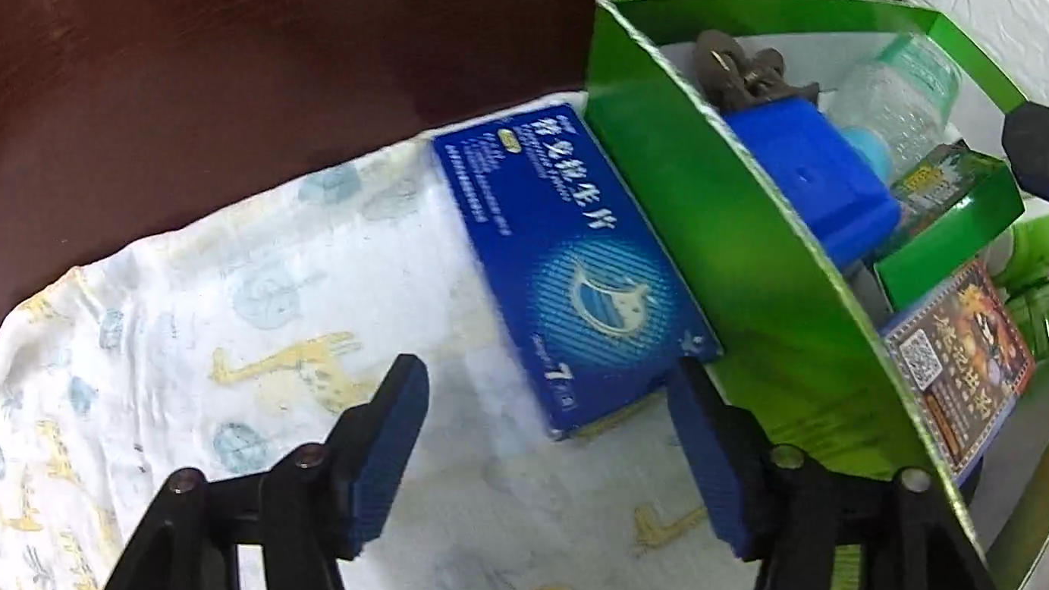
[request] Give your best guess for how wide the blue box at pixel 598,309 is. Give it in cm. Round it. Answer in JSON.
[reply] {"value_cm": 6}
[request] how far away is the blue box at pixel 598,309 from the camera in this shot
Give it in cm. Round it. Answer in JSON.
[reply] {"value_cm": 14}
